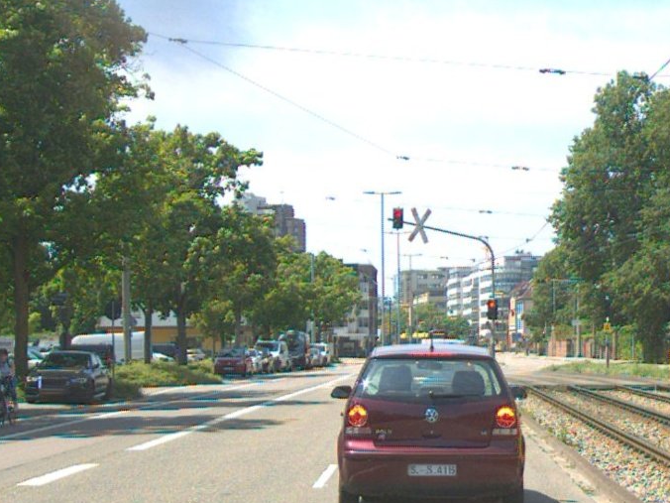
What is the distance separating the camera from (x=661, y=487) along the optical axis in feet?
54.4

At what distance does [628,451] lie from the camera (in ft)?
74.0

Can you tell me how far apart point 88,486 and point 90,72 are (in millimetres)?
27812

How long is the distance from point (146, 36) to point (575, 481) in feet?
91.2

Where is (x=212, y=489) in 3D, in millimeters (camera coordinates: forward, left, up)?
(16597, 1263, -2348)

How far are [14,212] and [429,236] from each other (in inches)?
677

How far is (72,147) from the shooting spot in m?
44.5

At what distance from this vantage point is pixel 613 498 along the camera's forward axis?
15.7 meters

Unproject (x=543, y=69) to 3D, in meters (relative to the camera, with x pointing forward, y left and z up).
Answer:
(26.66, -3.47, 2.88)

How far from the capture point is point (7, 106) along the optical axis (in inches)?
1659

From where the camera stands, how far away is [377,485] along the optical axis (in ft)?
42.6

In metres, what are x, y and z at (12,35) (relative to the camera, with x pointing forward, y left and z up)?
(40.89, 7.97, 5.09)

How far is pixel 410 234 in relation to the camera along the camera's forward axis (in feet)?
199

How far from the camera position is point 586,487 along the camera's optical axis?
660 inches

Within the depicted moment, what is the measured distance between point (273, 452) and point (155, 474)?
3.94 meters

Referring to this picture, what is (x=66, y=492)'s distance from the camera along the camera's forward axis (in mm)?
16359

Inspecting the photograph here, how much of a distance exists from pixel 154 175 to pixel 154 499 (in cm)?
3762
